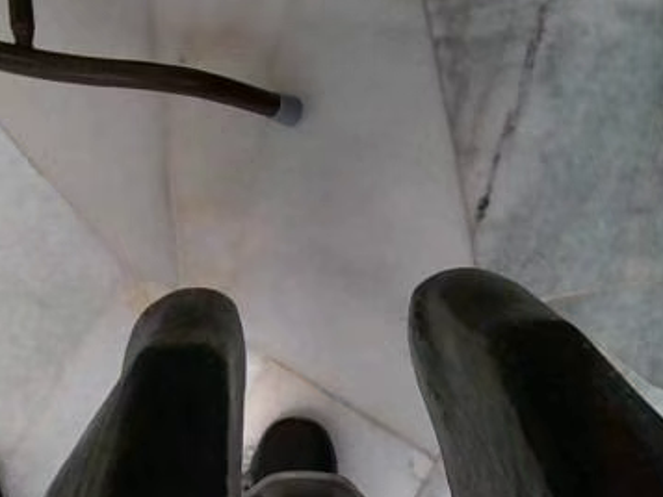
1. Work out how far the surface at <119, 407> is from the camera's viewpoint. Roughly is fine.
73 millimetres
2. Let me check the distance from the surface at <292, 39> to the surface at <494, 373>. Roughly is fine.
642 millimetres
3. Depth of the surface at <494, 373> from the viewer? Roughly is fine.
76 millimetres
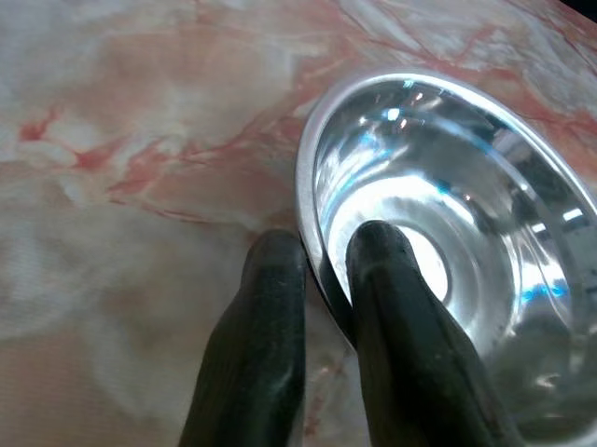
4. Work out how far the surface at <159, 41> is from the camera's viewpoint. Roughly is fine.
194 millimetres
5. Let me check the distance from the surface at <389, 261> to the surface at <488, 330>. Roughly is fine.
110 millimetres
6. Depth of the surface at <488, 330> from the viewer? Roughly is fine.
163 millimetres
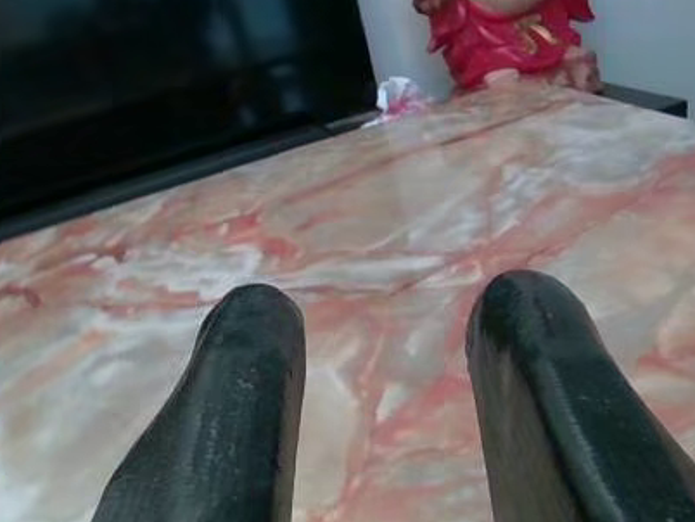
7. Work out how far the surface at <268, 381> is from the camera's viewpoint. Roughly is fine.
76 millimetres
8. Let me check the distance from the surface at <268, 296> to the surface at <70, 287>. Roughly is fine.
539 millimetres
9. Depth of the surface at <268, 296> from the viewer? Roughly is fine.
98 millimetres
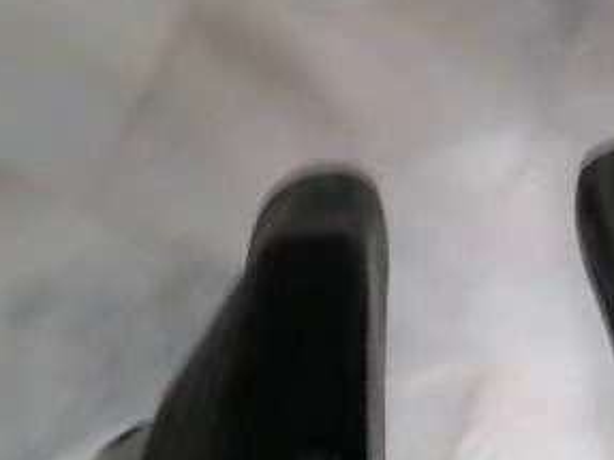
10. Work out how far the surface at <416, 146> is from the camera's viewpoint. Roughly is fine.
645 millimetres
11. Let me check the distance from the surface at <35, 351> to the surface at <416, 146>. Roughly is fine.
320 millimetres
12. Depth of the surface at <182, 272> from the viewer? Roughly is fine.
662 millimetres
